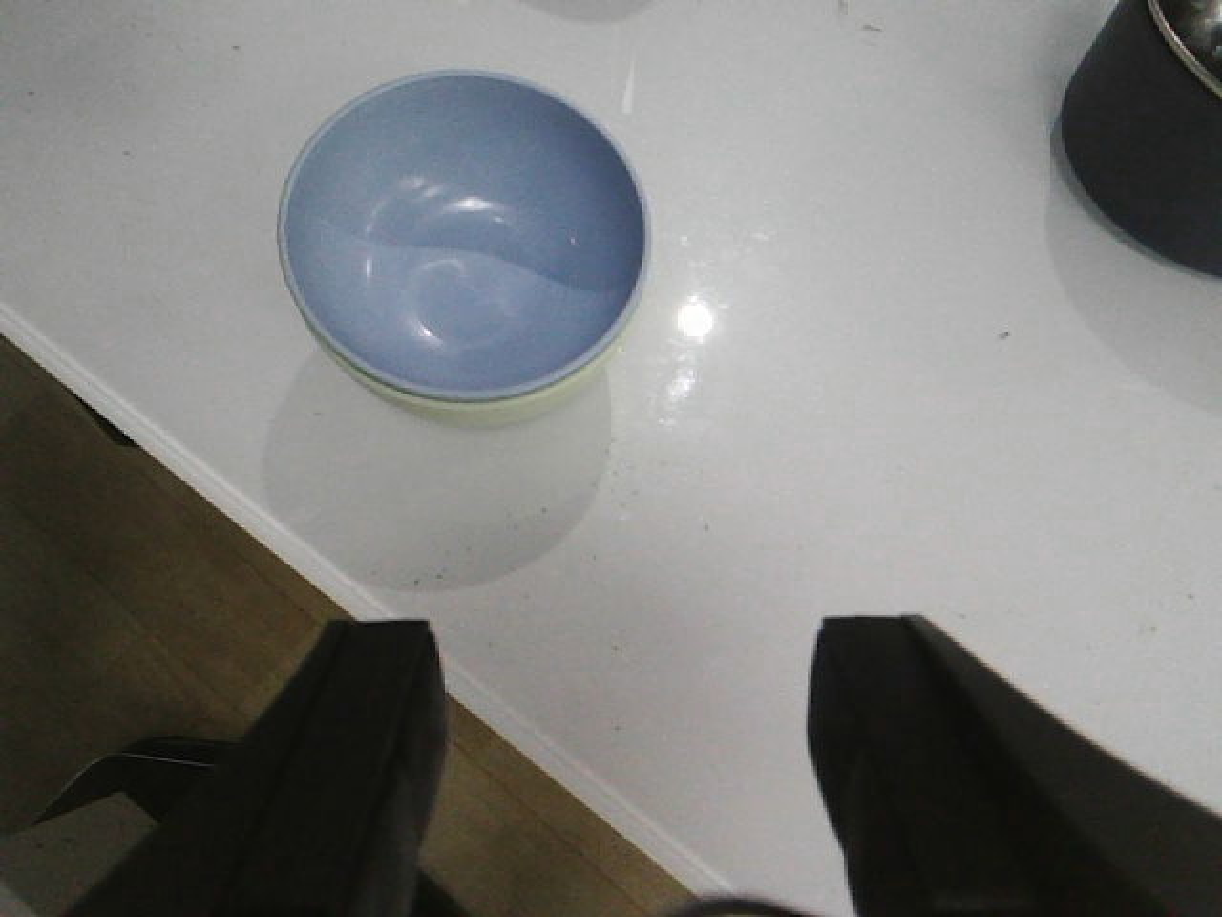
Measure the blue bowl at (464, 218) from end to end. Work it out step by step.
True size ≈ 13.2 cm
Edge pixels: (279, 239), (644, 239)
Size in pixels = 644 - 279 = 365 px
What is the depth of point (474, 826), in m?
1.126
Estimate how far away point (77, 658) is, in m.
1.176
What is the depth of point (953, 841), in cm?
7.9
